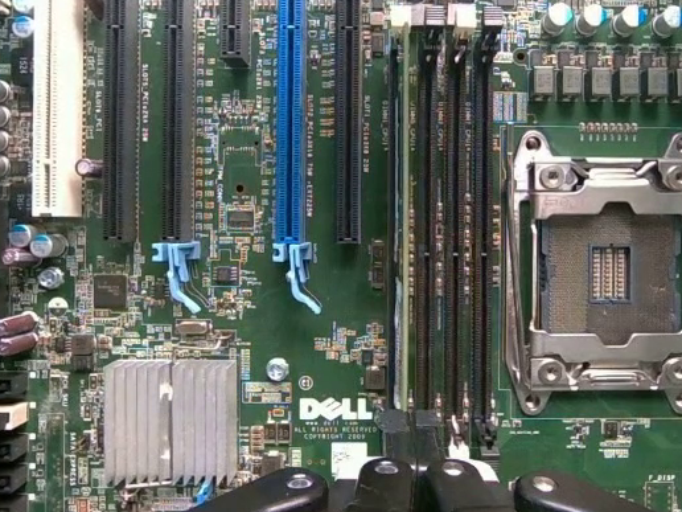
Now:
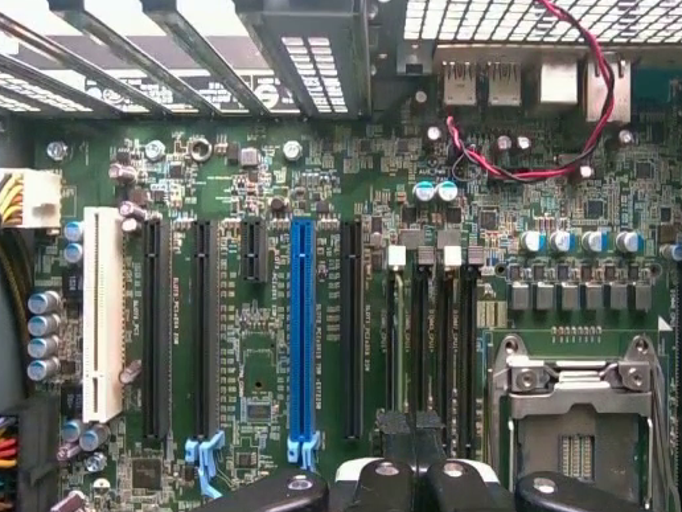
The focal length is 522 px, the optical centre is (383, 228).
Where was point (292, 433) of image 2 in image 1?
[278, 235]
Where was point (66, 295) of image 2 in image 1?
[17, 83]
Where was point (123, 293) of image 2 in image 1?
[84, 81]
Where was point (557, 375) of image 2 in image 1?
[586, 173]
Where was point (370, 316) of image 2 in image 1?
[370, 109]
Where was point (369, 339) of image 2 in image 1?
[368, 135]
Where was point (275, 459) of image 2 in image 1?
[259, 274]
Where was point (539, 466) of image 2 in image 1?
[567, 281]
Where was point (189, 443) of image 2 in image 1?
[157, 244]
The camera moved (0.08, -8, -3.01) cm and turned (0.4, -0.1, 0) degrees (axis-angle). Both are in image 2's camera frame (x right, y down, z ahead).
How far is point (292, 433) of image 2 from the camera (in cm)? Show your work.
Match in image 1: (278, 235)
Lens distortion: small
Corrected for the turn = (278, 235) rotated by (-0.4, 0.1, 0) degrees = (279, 239)
Disparity in y = 239 - 433 = -194 px
Pixels from centre = 239 - 228 = 11 px
Depth = (focal length · move down - pixels from centre · move ahead) / disparity = (522 · (-8) - 11 · (-3.01)) / (-194) = (-4176 - (-33.11)) / (-194) = -4142.89 / (-194) = 21.4 cm
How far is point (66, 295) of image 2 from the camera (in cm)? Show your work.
Match in image 1: (17, 83)
Lens distortion: small
Corrected for the turn = (17, 83) rotated by (-0.4, 0.1, 0) degrees = (19, 87)
Disparity in y = 87 - 295 = -208 px
Pixels from centre = 87 - 228 = -141 px
Depth = (focal length · move down - pixels from centre · move ahead) / disparity = (522 · (-8) - (-141) · (-3.01)) / (-208) = (-4176 - 424.41) / (-208) = -4600.41 / (-208) = 22.1 cm
